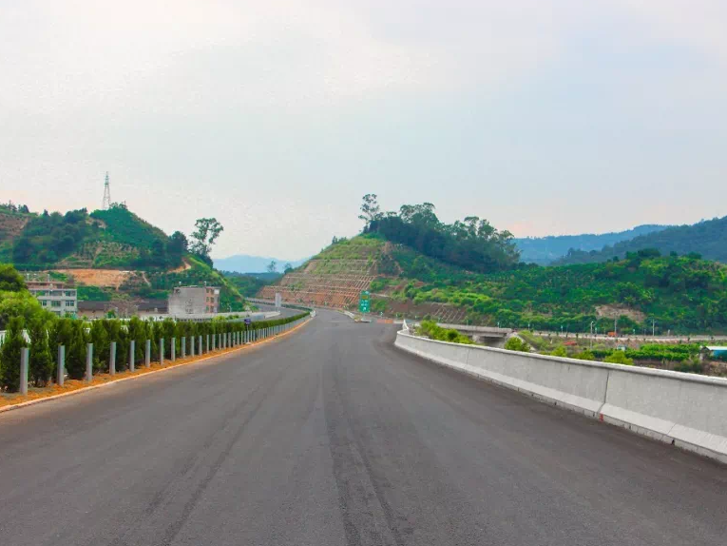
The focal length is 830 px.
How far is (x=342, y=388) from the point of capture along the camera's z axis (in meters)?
20.9

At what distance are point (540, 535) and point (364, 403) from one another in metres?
10.6

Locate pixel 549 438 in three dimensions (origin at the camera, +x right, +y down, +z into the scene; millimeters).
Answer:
(2720, 2412, 12235)

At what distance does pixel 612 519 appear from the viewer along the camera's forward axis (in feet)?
23.5

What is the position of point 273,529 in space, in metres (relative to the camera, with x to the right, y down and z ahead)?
(-0.72, 2.05, 6.67)

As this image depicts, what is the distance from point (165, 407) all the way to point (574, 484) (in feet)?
31.5

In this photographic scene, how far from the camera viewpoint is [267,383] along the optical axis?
2229cm

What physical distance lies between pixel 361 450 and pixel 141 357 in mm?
20348

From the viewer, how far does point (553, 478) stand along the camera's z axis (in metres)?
8.94

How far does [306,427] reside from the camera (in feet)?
42.9

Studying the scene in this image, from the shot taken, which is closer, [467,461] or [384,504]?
[384,504]

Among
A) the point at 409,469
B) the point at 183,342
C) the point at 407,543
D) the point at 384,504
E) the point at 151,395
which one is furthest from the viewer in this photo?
the point at 183,342

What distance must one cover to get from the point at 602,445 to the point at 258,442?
472 centimetres

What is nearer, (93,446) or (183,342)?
(93,446)

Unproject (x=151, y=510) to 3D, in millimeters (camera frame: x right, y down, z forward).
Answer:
(-1848, 2069, 7247)

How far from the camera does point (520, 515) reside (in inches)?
286

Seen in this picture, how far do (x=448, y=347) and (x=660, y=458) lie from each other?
25.7 metres

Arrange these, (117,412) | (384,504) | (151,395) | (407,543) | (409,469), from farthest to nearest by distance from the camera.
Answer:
1. (151,395)
2. (117,412)
3. (409,469)
4. (384,504)
5. (407,543)

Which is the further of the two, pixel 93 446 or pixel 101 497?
pixel 93 446

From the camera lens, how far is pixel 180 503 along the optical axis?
7515 mm

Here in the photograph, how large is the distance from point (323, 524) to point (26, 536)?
2317 mm

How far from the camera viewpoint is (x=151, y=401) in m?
17.3

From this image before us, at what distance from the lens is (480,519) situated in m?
7.05
